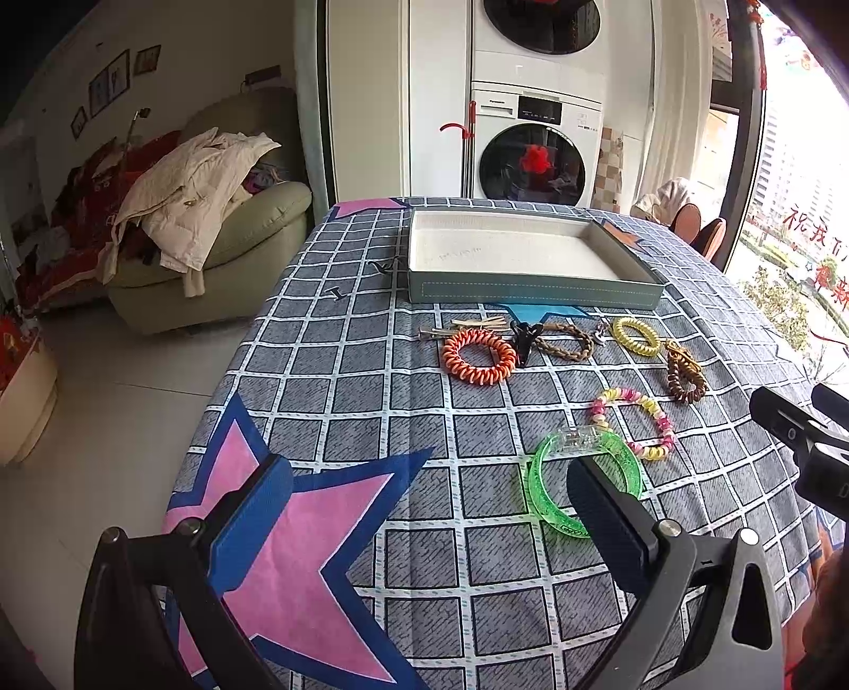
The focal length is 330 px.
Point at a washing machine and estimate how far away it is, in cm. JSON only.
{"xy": [537, 140], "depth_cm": 112.3}
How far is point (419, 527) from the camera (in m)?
0.162
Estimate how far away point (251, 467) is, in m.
0.187
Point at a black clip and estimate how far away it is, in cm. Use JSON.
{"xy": [526, 334], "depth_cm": 25.4}
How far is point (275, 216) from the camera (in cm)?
85.7
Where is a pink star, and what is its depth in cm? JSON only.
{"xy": [284, 602], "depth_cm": 12.6}
